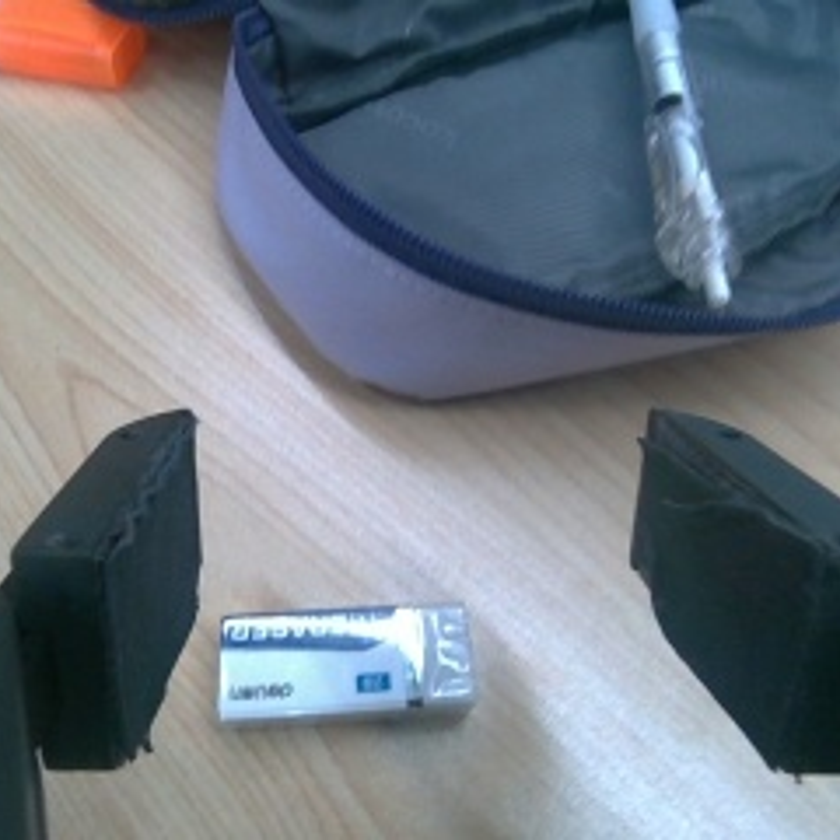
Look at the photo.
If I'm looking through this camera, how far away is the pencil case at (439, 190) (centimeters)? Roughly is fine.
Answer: Around 19 cm
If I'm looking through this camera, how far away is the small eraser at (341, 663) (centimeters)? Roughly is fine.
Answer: Around 13 cm
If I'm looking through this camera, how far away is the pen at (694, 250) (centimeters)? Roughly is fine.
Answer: Around 16 cm
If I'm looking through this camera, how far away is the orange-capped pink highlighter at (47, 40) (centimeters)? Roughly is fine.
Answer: Around 22 cm
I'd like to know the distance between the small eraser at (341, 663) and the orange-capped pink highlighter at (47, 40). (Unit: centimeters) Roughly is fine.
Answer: Around 20 cm
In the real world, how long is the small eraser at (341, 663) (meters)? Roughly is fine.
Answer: Around 0.04 m
